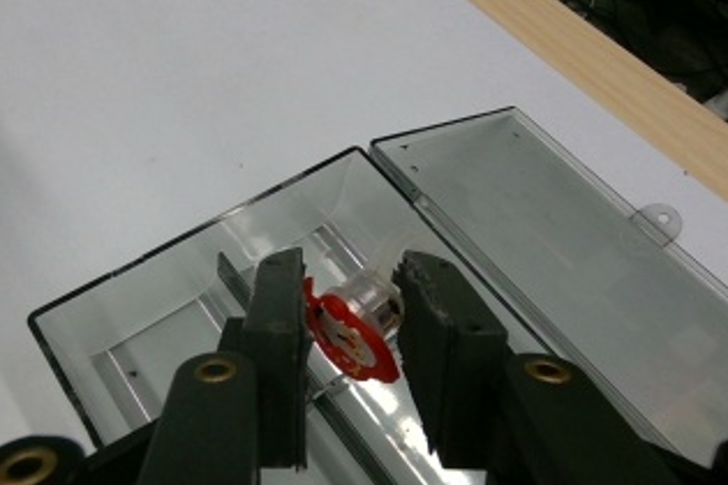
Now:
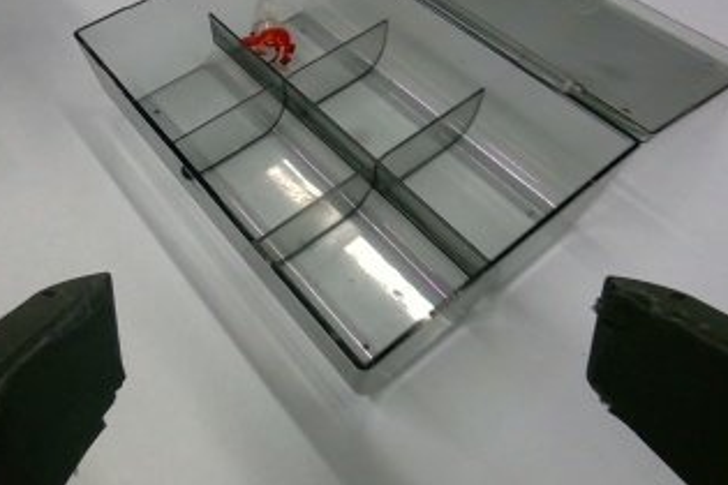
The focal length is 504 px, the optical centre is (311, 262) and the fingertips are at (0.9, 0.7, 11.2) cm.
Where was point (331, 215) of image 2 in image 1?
out of view
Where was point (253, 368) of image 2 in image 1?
out of view
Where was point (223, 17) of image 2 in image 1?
[233, 255]
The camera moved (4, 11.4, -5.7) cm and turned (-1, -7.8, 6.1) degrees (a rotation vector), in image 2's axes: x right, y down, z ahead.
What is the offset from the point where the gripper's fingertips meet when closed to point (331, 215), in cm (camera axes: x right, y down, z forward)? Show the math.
Match in image 1: out of view, so can't triangulate
Estimated depth ≈ 19.7 cm
Right of the camera = (x − centre x) × depth ÷ focal length = (331 − 311) × 19.7 ÷ 504 = 0.8 cm
Down from the camera = (y − centre y) × depth ÷ focal length = (215 − 262) × 19.7 ÷ 504 = -1.8 cm
Offset = (right, down, depth) − fingertips = (0.8, -1.8, 19.7) − (0.9, 0.7, 11.2) = (-0.1, -2.5, 8.5) cm
Between the fingers? no
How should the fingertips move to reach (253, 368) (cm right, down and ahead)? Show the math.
Match in image 1: out of view, so can't triangulate
Estimated depth ≈ 18.0 cm
Right of the camera = (x − centre x) × depth ÷ focal length = (253 − 311) × 18.0 ÷ 504 = -2.1 cm
Down from the camera = (y − centre y) × depth ÷ focal length = (368 − 262) × 18.0 ÷ 504 = 3.8 cm
Offset = (right, down, depth) − fingertips = (-2.1, 3.8, 18.0) − (0.9, 0.7, 11.2) = (-3.0, 3.1, 6.8) cm
Between the fingers? no
